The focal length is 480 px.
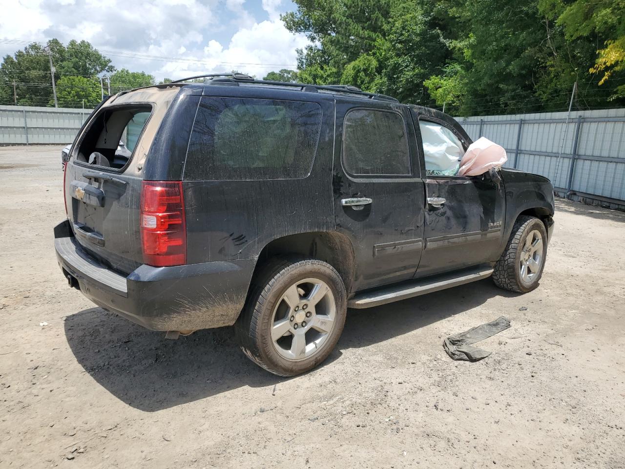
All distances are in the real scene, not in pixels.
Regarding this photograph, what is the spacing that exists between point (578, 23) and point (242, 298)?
12.3 metres

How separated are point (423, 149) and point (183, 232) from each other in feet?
7.79

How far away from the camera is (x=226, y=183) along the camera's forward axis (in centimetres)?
289

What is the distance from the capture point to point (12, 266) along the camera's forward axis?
5.57 m

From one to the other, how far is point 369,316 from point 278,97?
2.35 meters

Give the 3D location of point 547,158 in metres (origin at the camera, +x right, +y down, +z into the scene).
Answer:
(6.98, -2.26, 14.18)

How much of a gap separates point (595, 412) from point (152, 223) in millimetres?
3001

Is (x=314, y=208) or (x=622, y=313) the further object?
(x=622, y=313)

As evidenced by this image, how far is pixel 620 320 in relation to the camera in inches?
181

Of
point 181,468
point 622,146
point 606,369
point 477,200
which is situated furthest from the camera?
point 622,146

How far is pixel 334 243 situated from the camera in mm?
3553

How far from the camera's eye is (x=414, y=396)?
10.5 ft

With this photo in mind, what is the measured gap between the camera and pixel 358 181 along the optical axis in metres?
3.53

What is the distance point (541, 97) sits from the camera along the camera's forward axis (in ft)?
57.8

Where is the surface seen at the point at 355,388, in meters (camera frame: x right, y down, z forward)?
(0.30, 1.06, 3.29)

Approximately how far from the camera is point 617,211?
37.6 ft

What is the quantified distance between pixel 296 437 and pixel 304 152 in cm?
181

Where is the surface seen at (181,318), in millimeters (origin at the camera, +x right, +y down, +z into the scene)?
(-783, 502, 2855)

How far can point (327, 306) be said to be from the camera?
351 centimetres

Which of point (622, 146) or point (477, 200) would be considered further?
point (622, 146)

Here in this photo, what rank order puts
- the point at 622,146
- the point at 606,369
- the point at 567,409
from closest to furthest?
1. the point at 567,409
2. the point at 606,369
3. the point at 622,146

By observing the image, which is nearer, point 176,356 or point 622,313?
point 176,356

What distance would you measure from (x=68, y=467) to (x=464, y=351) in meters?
2.84
